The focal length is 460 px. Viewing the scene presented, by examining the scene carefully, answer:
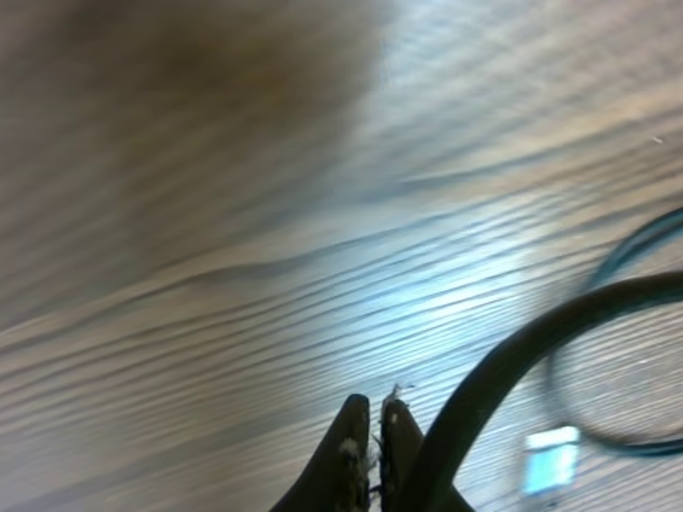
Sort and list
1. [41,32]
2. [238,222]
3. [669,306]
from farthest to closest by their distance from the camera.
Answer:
[669,306] > [238,222] > [41,32]

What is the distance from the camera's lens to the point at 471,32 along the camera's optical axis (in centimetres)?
12.1

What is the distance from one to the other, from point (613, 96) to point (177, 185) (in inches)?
5.17

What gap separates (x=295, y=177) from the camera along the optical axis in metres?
0.14

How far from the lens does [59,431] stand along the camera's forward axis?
184mm

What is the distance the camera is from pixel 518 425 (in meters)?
0.20

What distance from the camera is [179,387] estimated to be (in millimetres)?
177

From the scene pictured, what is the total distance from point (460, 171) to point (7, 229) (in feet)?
0.44

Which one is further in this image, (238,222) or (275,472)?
(275,472)

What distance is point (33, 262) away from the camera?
0.15 metres

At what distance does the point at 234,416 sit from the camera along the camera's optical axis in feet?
0.61

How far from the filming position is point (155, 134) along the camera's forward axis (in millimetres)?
131

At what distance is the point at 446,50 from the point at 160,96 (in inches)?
3.04

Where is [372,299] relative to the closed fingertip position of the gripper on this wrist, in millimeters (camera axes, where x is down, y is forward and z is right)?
(-19, 67, 4)

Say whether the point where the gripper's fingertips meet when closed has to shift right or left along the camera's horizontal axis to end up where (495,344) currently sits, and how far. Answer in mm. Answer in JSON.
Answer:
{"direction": "right", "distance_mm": 53}

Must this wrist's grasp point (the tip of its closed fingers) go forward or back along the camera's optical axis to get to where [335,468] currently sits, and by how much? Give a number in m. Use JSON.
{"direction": "back", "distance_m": 0.031}

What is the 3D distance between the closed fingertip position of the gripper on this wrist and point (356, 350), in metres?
0.08

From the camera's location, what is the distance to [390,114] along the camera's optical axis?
0.13m

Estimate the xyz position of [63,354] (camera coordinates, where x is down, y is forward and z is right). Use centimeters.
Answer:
(3.4, 16.6, -9.5)

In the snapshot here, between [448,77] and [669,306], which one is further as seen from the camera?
[669,306]

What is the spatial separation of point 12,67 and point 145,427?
5.15 inches

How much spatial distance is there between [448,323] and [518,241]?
4.0 cm

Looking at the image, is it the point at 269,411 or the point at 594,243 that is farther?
the point at 269,411

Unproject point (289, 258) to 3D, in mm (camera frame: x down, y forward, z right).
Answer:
(1, 152, -16)

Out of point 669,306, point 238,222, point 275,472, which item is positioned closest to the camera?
point 238,222

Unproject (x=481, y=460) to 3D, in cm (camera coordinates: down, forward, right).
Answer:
(9.5, 21.0, 6.5)

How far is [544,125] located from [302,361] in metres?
0.12
